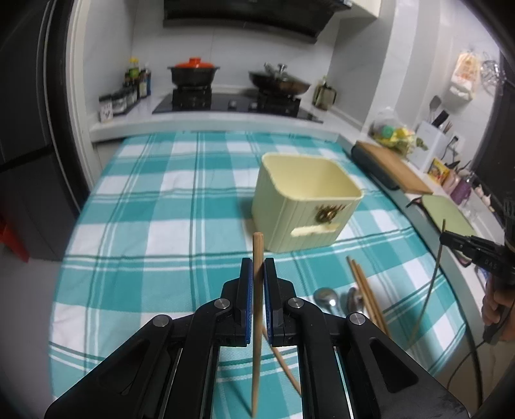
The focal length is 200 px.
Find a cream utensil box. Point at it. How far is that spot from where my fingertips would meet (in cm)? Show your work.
Where the fingertips would meet: pixel (255, 265), depth ≈ 13.1 cm
Cream utensil box: pixel (304, 201), depth ≈ 25.8 cm
Forward = object depth - fingertip depth = 25.8 - 13.1 = 12.7 cm
Right of the fingertips ≈ 6.5 cm
Down from the fingertips ≈ -5.1 cm
Distance = √(forward² + right² + down²) = √(12.7² + 6.5² + (-5.1)²) = 15.2 cm
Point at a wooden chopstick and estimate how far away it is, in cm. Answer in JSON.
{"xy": [283, 364], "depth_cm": 20.3}
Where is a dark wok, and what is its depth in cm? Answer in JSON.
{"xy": [277, 82], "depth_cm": 72.6}
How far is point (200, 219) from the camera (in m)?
0.365
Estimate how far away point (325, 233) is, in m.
0.333
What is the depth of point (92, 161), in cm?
54.8
